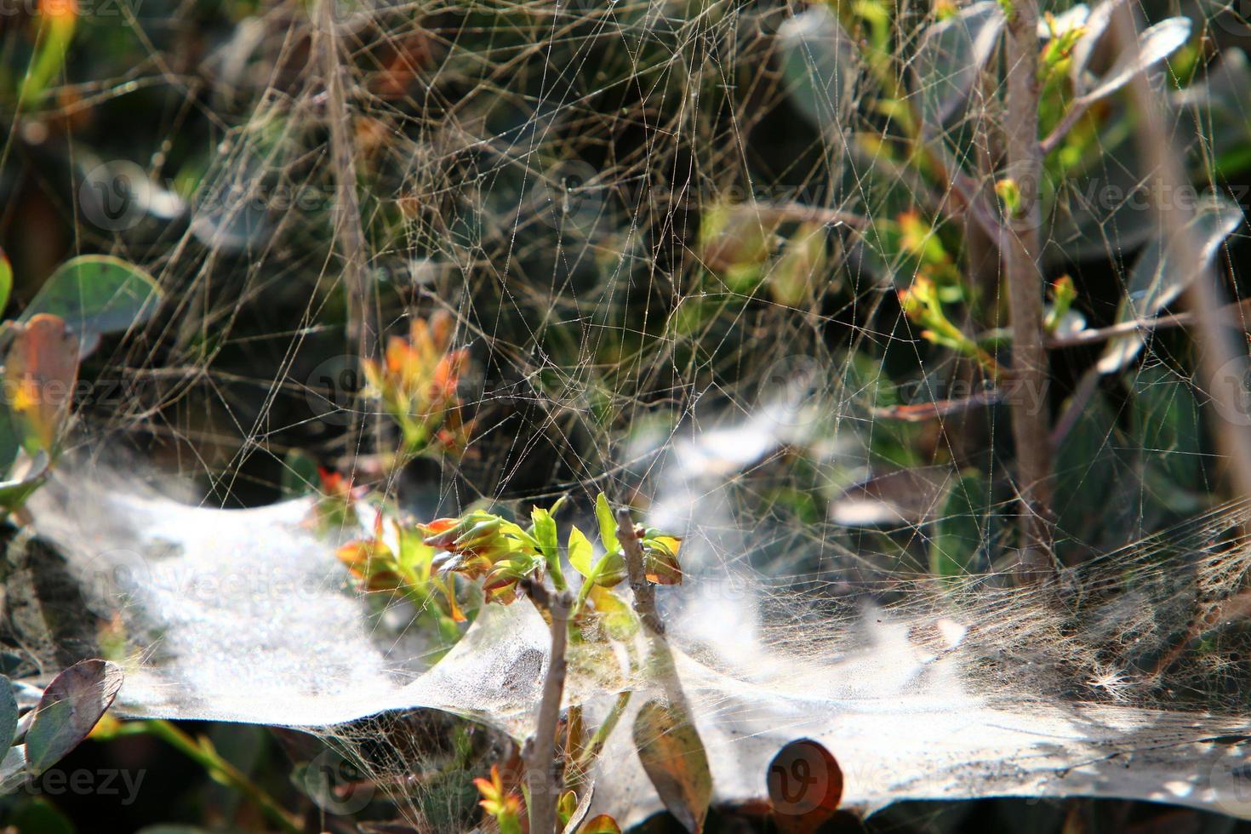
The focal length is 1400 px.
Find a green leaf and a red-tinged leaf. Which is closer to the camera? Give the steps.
Green leaf: at (1168, 275), depth ≈ 28.1 cm
Red-tinged leaf: at (71, 711), depth ≈ 24.7 cm
Compare the depths: 24.7 < 28.1
Closer: red-tinged leaf
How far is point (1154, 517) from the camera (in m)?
0.28
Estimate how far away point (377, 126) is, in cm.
34.3
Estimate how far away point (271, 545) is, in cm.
32.5
